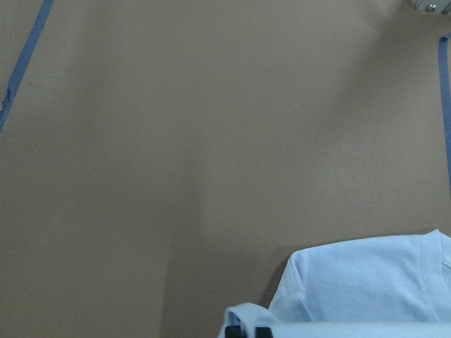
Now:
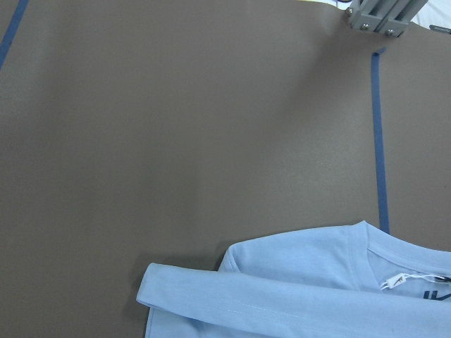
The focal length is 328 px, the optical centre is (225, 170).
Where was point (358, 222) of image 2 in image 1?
[430, 231]
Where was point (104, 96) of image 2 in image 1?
[142, 84]
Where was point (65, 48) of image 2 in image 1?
[100, 31]
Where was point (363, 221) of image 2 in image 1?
[437, 230]
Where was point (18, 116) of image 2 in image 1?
[50, 105]
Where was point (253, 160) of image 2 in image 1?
[307, 157]
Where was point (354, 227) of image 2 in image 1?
[426, 236]
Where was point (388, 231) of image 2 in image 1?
out of view
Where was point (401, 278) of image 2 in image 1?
out of view
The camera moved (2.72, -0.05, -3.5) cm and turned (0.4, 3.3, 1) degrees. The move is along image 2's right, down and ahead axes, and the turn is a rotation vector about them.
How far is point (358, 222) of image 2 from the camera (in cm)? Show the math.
In image 1: (430, 231)
Lens distortion: small
Without the rotation = (430, 231) rotated by (-0.4, -3.3, -1) degrees = (406, 228)
Disparity in x = 406 - 358 = 48 px
Pixels from centre = 406 - 225 = 181 px
Depth = (focal length * move right - pixels from centre * move ahead) / disparity = (328 * 2.72 - 181 * (-3.5)) / 48 = (892.16 - (-633.5)) / 48 = 1525.66 / 48 = 31.8 cm
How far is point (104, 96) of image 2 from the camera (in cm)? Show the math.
In image 1: (142, 84)
Lens distortion: small
Without the rotation = (142, 84) rotated by (-0.4, -3.3, -1) degrees = (120, 87)
Disparity in x = 120 - 104 = 16 px
Pixels from centre = 120 - 225 = -105 px
Depth = (focal length * move right - pixels from centre * move ahead) / disparity = (328 * 2.72 - (-105) * (-3.5)) / 16 = (892.16 - 367.5) / 16 = 524.66 / 16 = 32.8 cm
